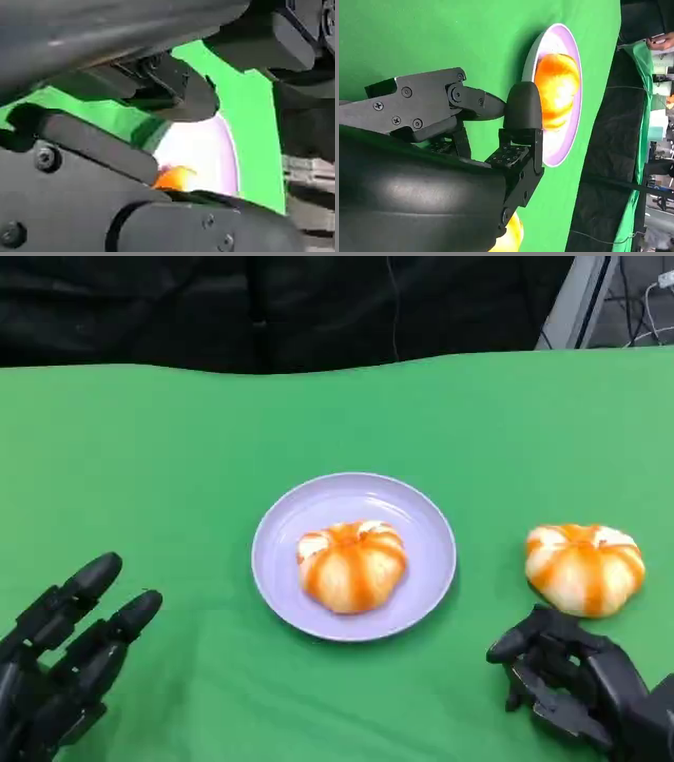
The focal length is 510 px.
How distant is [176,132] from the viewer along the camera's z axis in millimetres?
374

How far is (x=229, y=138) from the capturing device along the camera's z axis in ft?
1.396

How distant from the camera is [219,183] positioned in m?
0.455

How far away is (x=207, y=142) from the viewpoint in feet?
1.377

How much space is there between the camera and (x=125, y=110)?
32.8 centimetres
